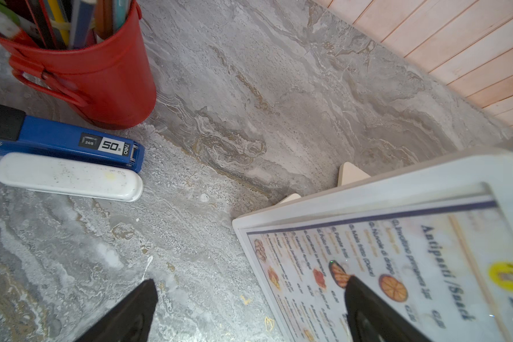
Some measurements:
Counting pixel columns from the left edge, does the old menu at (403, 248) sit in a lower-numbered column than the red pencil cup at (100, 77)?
No
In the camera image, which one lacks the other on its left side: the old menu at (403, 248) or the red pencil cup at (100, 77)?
The red pencil cup
